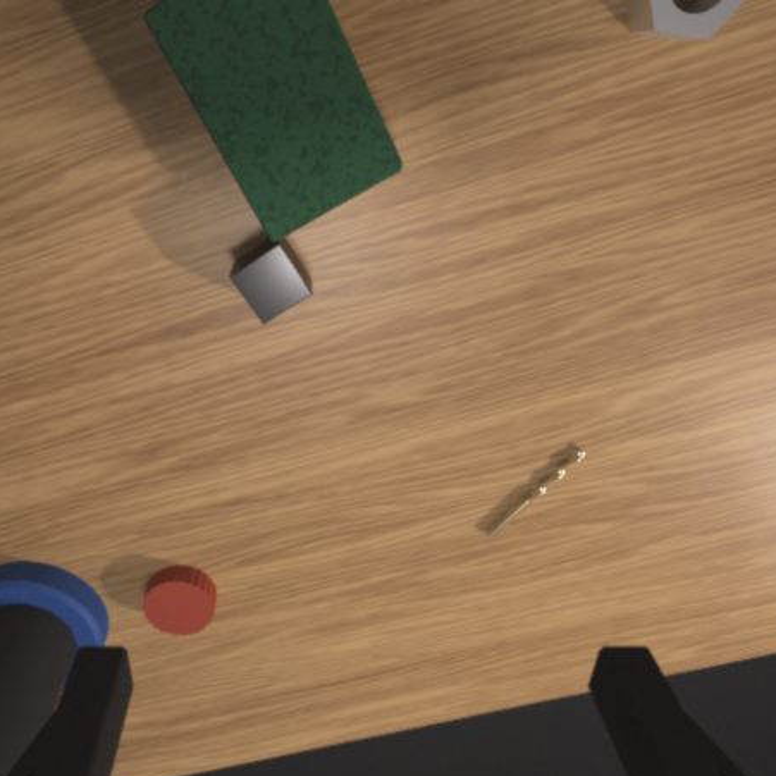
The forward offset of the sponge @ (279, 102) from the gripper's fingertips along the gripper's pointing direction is twenty-one centimetres.
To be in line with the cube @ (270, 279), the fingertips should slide two centimetres left.
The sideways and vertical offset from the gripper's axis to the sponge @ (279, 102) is two centimetres left and seven centimetres up.
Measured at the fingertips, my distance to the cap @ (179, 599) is thirty centimetres.
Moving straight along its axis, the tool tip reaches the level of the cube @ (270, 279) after twenty-one centimetres.
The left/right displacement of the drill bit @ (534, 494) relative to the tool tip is twelve centimetres right.
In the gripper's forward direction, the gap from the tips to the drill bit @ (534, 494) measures twenty-three centimetres.
